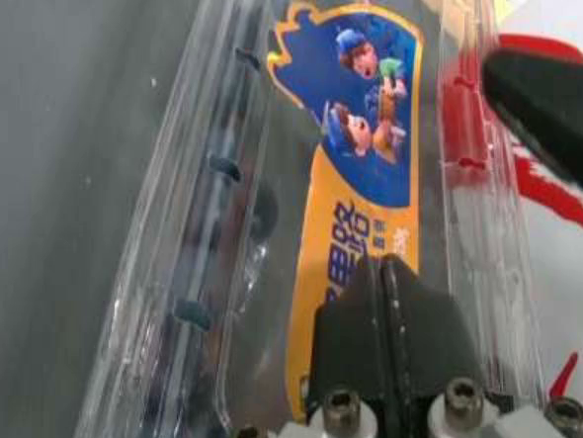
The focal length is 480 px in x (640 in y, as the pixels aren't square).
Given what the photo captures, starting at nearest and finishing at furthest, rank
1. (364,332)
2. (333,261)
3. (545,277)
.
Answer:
(364,332) → (333,261) → (545,277)

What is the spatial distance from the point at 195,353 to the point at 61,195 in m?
0.046

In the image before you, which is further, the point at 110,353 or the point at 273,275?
the point at 273,275

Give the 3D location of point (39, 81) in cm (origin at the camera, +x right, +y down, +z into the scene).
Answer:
(-6.6, -2.7, 13.4)

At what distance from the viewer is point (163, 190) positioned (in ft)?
0.484

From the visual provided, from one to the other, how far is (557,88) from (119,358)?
10.9cm

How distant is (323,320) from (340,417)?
0.031 meters

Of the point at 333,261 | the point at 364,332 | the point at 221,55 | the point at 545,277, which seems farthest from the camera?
the point at 545,277

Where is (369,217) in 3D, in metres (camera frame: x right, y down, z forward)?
(0.025, 0.000, 0.154)

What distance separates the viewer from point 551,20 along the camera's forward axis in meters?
0.268

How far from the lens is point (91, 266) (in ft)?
0.414

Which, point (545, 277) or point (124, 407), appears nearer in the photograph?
point (124, 407)

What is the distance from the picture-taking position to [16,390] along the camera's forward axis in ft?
0.348

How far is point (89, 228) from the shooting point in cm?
12.9

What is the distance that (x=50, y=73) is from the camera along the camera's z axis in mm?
137

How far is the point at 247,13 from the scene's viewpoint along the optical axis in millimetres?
195

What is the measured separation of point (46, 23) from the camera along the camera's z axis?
14.1 cm

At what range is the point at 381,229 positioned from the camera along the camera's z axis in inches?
6.17

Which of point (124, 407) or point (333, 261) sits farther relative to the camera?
point (333, 261)

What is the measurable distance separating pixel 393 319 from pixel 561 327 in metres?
0.151

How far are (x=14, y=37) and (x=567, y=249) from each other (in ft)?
0.765

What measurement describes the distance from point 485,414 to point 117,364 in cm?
8.7

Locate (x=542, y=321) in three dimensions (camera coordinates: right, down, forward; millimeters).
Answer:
(128, 39, 232)
